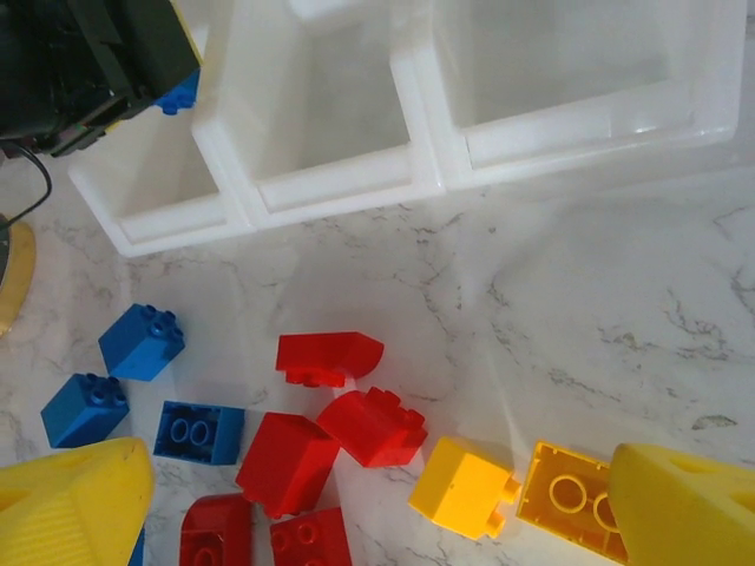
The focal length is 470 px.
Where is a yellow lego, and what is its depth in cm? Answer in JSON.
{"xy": [463, 486], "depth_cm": 18.8}
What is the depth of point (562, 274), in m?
0.22
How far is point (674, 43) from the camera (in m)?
0.23
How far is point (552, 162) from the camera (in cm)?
21.2
